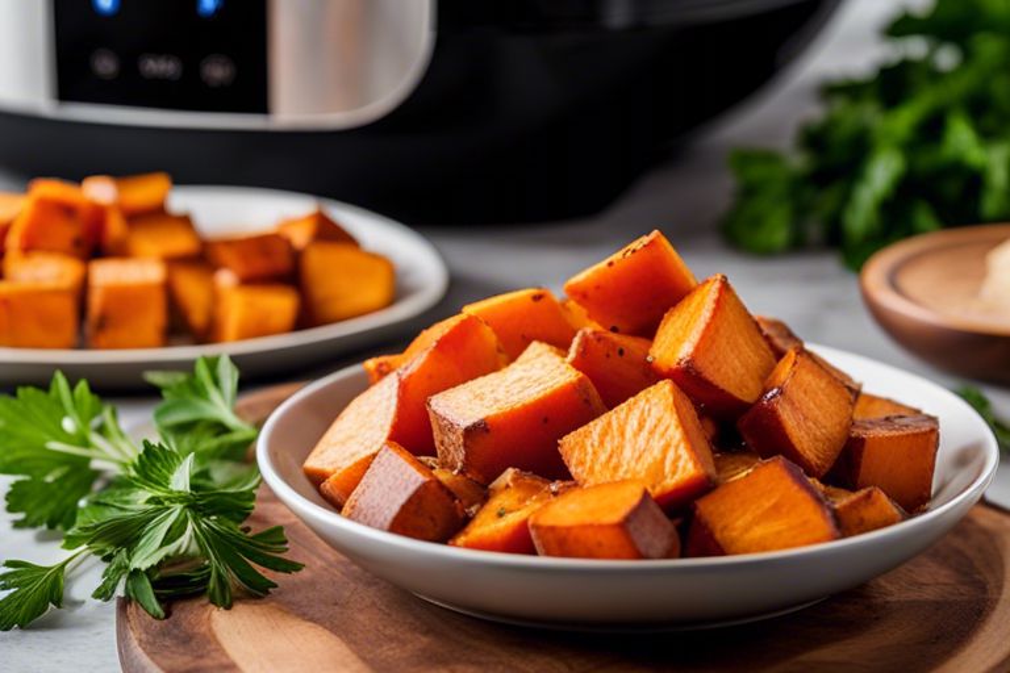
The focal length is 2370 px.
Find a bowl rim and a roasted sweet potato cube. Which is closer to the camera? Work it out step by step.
Bowl rim: pixel (614, 564), depth ≈ 57.7 cm
Roasted sweet potato cube: pixel (401, 404), depth ≈ 65.9 cm
Comparison: 57.7 < 65.9
Closer: bowl rim
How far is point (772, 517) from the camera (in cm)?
60.0
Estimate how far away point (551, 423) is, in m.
0.632
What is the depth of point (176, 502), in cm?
66.5
